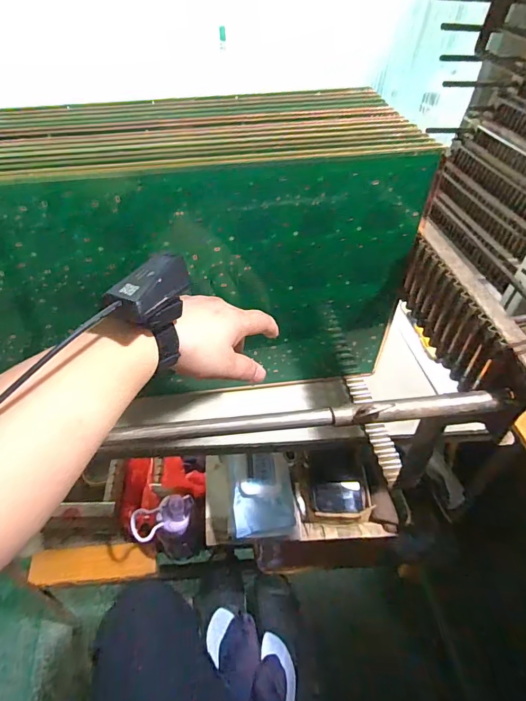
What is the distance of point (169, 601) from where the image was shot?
0.692m

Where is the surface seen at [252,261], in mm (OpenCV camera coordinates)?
(-13, -94, 394)

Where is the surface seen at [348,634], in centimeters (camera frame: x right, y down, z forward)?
(19.8, 68.7, 113.6)

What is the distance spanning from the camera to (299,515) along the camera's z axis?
695 millimetres

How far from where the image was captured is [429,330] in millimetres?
410

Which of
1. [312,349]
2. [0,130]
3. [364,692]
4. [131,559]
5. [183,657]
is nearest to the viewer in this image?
[0,130]

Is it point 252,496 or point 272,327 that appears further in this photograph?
point 252,496

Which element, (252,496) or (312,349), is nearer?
(312,349)

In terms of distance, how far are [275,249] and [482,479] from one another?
23.94 inches

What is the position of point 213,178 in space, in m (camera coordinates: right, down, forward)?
(-0.044, -0.151, 0.323)

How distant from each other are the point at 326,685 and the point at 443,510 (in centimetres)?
67.6

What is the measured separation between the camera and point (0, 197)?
0.298 meters

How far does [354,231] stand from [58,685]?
4.015 ft

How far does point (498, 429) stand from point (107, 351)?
0.995 feet

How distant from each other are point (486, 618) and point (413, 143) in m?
0.777

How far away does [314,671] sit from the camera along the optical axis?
1.081 meters

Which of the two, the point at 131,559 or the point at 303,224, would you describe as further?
the point at 131,559

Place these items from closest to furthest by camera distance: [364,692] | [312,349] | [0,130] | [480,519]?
1. [0,130]
2. [312,349]
3. [480,519]
4. [364,692]

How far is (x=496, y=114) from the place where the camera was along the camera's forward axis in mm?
874

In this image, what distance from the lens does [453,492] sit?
675 mm

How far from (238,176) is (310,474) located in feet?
1.713

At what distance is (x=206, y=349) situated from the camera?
32.7 centimetres

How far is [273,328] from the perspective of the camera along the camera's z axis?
415 millimetres
